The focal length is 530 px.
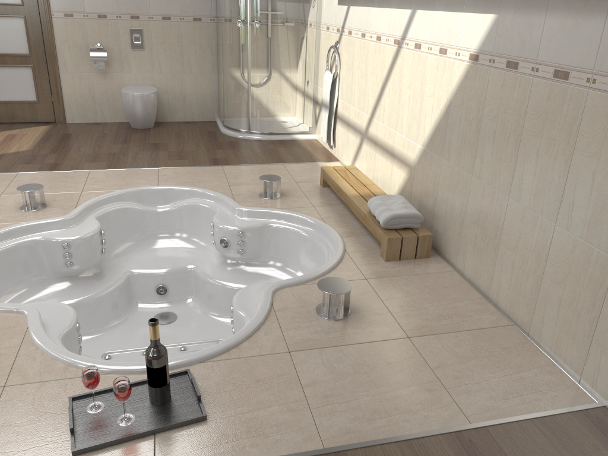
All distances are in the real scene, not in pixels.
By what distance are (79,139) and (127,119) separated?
81 cm

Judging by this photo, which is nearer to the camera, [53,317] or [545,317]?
[545,317]

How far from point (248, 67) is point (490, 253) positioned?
3.22 metres

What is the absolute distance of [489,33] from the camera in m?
2.34

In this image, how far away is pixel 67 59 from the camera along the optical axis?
5198 millimetres

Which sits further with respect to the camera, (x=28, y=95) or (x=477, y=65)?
(x=28, y=95)

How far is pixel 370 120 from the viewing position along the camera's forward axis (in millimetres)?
3778

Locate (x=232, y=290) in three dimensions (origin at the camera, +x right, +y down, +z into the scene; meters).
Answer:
(-0.45, 0.39, 3.30)

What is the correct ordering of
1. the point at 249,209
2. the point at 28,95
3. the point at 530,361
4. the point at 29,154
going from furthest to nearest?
the point at 28,95
the point at 29,154
the point at 249,209
the point at 530,361

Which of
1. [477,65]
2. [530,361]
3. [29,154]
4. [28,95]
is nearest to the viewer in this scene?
[530,361]

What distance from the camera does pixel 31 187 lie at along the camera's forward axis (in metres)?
3.24

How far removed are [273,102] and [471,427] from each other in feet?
12.6

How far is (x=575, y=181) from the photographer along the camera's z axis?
74.7 inches

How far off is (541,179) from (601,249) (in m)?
0.39

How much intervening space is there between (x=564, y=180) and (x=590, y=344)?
1.97 feet

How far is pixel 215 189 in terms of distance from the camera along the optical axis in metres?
3.73

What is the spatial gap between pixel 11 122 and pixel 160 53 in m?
1.67

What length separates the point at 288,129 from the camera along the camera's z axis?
512cm

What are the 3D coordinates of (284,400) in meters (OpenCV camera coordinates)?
(-0.07, 0.59, 1.79)

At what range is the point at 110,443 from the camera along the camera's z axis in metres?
1.57

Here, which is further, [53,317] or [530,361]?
[53,317]

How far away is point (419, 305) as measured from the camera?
2.39 m

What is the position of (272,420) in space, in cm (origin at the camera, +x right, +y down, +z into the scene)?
(-10, 62, 170)
